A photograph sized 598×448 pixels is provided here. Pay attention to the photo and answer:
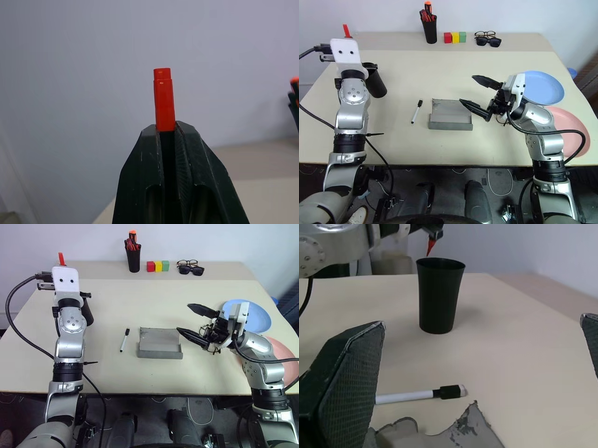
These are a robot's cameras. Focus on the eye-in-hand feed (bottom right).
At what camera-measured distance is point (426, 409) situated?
32.9cm

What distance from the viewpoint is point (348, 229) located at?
0.282m

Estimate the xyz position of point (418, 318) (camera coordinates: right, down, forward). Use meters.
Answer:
(-0.056, -0.033, 0.537)

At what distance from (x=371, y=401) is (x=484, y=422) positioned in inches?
8.23

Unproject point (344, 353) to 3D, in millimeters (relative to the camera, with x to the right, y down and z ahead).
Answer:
(-26, 4, 71)

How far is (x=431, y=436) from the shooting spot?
29.5 centimetres

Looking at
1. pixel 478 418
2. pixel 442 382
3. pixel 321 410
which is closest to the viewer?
pixel 321 410

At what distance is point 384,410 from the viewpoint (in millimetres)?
321

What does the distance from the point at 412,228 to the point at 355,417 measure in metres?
0.310

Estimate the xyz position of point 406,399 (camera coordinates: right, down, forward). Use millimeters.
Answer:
(-48, 72, 336)

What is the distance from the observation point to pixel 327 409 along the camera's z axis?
6.2 centimetres

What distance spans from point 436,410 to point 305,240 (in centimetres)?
22.4

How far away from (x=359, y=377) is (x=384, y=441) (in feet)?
0.675

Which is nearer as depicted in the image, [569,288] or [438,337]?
[438,337]

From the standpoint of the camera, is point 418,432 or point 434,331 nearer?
point 418,432

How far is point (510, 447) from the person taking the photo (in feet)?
0.962

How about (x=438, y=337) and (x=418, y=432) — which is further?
(x=438, y=337)

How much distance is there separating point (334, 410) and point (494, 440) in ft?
0.726

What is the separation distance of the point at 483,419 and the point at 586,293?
659mm

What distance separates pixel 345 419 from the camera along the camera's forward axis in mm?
69

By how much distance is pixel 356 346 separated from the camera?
0.253 feet

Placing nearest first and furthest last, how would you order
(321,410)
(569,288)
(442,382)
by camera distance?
(321,410) < (442,382) < (569,288)

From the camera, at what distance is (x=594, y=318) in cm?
9.1
